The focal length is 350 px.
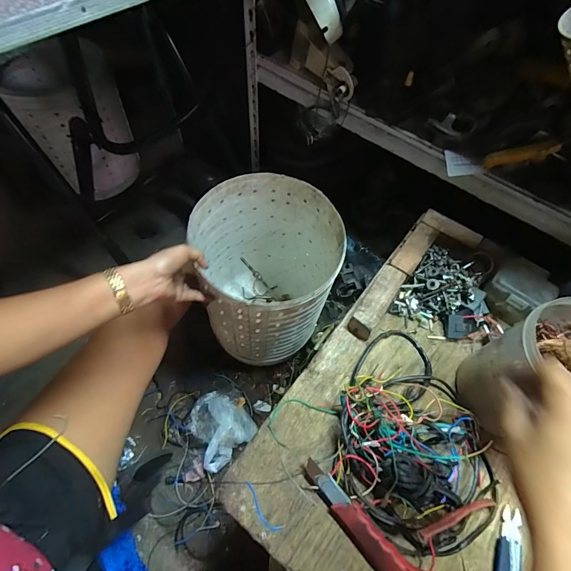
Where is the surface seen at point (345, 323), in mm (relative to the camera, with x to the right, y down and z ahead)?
(96, 61, 552)

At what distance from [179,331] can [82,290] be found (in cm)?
48.0

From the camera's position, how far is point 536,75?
1.938 ft

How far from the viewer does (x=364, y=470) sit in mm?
442

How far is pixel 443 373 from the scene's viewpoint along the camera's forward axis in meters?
0.53

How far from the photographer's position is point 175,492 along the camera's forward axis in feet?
2.29

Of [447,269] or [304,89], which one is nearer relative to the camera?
[447,269]

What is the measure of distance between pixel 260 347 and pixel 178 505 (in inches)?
14.04

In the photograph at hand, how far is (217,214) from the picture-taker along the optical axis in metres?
0.64

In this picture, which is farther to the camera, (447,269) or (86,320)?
(447,269)

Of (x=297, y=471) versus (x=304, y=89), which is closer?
(x=297, y=471)

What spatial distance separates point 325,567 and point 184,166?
990mm

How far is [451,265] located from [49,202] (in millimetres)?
1082

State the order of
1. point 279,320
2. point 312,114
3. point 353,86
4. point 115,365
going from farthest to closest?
1. point 312,114
2. point 353,86
3. point 115,365
4. point 279,320

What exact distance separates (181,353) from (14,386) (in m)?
0.37

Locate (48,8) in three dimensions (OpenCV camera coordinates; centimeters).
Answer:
(-17.8, -20.8, 26.1)

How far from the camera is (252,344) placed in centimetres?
65.6

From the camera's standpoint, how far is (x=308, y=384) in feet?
1.66

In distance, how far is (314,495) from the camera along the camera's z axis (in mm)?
434

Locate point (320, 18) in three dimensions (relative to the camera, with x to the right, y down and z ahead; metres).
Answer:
(0.061, -0.462, 0.600)

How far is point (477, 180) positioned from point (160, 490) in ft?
2.80

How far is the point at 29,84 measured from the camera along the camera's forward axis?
89.3cm

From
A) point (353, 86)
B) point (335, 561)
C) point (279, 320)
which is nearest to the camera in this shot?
point (335, 561)
